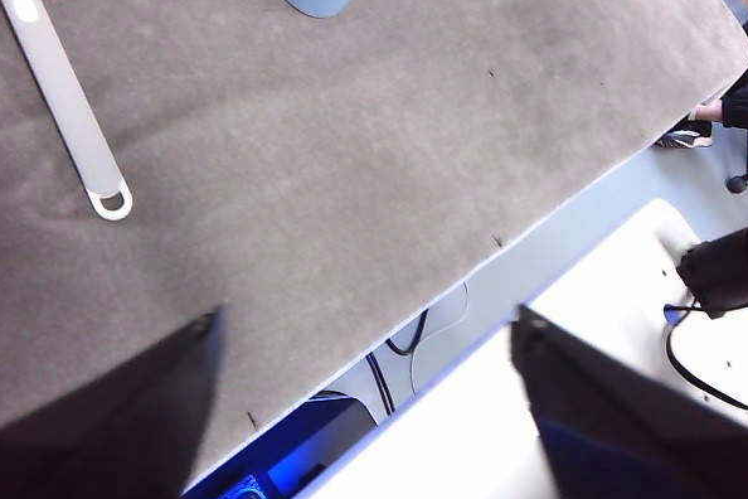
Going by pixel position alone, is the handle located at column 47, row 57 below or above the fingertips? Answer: above
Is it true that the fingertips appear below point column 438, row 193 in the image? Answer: yes
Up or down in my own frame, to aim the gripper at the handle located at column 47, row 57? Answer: up
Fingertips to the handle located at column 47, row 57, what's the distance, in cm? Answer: 26.3
